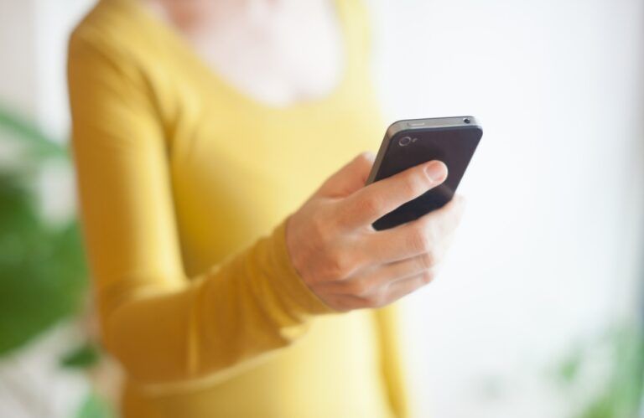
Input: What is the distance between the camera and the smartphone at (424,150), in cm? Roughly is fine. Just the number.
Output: 59
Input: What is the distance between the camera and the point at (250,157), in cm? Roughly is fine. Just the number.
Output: 78
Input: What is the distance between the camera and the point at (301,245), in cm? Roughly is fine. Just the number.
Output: 61
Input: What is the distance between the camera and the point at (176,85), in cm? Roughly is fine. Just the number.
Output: 76
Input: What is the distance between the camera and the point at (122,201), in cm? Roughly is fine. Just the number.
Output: 73
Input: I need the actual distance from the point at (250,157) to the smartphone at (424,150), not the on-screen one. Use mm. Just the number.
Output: 230
